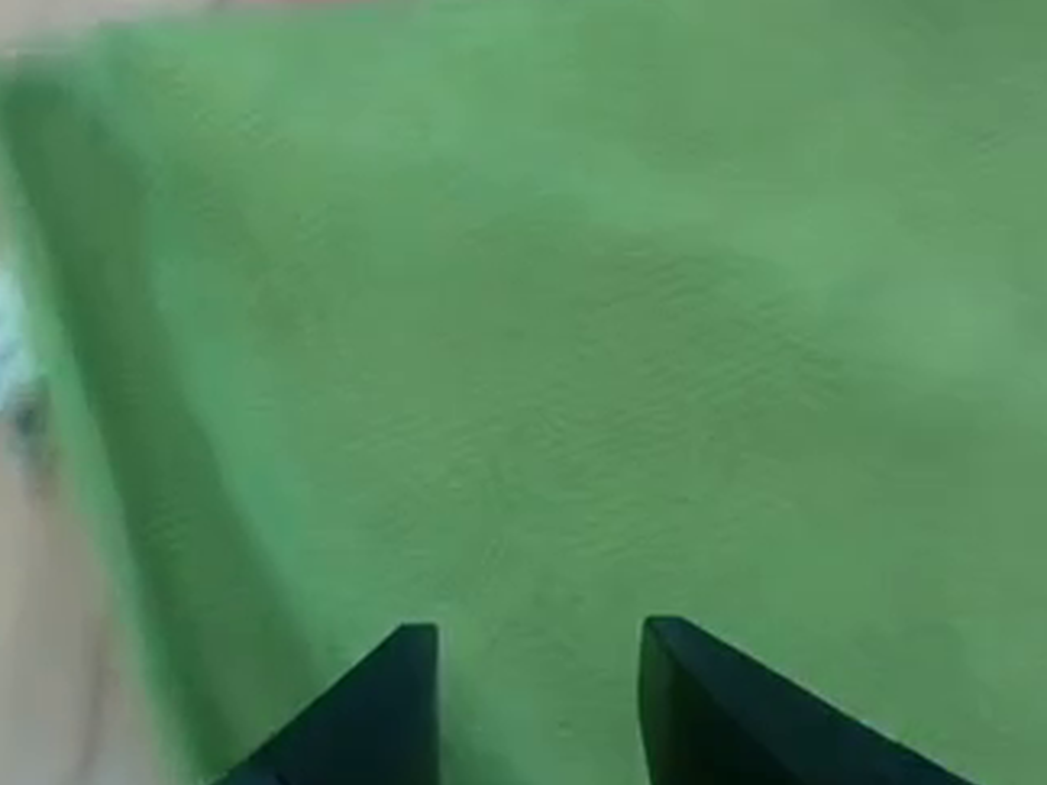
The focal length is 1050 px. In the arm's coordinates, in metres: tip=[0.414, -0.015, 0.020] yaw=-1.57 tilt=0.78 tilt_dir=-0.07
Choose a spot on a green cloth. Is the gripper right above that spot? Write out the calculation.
Green cloth: pixel (793, 276)
Spot straight below the gripper: (509, 714)
Offset right in the picture ≈ 0.044 m
Offset up in the picture ≈ 0.064 m
Picture right, in the arm's axes = (cos(yaw), sin(yaw)) = (cos(-1.57), sin(-1.57)) = (0.001, -1.000)
Picture up, in the arm's axes = (-sin(yaw), cos(yaw)) = (1.000, 0.001)
Move = offset right * picture right + offset up * picture up = 0.044 * (0.001, -1.000) + 0.064 * (1.000, 0.001) = (0.064, -0.044) m
Goal = tip + move = (0.414, -0.015) + (0.064, -0.044) = (0.478, -0.059) m
Length of the move = sqrt(0.064^2 + (-0.044)^2) = 0.078 m
Lined up (within 0.02 m)? 0.078 >= 0.02, so no
